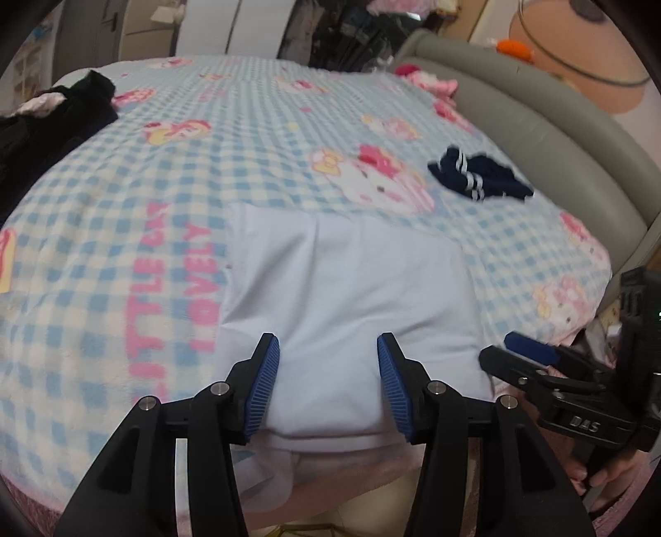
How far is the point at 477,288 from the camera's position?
0.779 feet

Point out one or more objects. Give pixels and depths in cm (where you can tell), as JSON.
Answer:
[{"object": "folded pale blue-white garment", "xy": [347, 297], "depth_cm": 13.3}, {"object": "grey padded headboard", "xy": [537, 120]}]

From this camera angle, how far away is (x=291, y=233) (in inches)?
5.39

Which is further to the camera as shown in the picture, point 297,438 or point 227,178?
point 227,178

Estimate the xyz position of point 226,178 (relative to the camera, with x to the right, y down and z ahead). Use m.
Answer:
(-0.100, -0.097, 0.235)

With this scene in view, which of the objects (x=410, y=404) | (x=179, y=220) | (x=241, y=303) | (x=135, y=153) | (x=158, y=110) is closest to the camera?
(x=410, y=404)

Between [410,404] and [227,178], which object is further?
[227,178]

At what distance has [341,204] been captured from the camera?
0.263m

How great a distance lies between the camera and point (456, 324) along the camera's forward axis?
14.6cm

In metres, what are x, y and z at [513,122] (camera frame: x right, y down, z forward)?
(0.677, -0.536, 0.594)

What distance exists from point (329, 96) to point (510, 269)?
700 millimetres

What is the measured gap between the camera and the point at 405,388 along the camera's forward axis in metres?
0.078

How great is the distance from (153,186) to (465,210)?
1.383 feet

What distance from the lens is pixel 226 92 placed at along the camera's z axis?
0.472 metres

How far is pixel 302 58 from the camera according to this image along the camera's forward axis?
1464 millimetres

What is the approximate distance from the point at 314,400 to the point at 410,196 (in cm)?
30.6

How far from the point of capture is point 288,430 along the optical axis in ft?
0.312

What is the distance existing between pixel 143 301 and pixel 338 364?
0.122 meters
